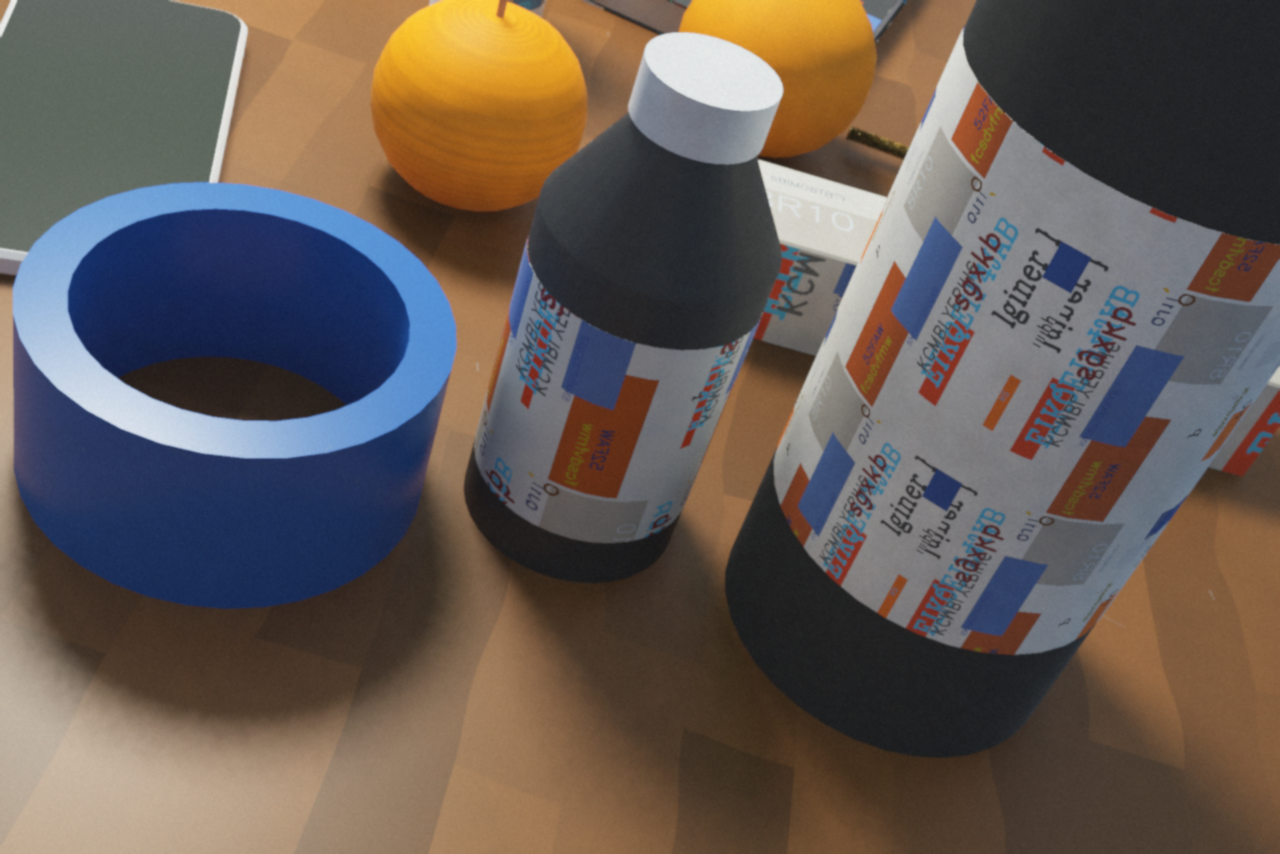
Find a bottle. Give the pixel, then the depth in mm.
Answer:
[630,319], 321 mm

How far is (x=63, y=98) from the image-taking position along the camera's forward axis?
1.489 feet

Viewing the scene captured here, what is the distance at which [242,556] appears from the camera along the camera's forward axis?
0.33 m

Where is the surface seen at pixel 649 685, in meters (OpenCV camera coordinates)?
(0.002, 0.061, 0.357)

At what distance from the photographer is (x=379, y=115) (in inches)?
17.88

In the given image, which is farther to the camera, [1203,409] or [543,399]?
[543,399]

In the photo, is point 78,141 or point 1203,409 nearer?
point 1203,409

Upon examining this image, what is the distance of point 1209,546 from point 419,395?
0.25 metres

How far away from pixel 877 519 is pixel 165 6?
0.32 meters

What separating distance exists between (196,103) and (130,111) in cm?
2.1

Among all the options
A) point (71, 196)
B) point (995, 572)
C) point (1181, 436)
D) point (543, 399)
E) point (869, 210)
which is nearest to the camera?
point (1181, 436)

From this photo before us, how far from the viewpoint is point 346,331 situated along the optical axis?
15.26 inches

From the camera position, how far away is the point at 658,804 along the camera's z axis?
33.3 cm

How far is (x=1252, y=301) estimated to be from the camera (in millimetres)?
274

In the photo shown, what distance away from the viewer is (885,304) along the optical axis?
1.024ft

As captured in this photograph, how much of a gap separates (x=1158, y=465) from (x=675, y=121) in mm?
120

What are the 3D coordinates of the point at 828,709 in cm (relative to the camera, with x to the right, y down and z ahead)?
(4.5, 6.7, 36.0)

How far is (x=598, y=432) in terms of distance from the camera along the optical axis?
13.48 inches
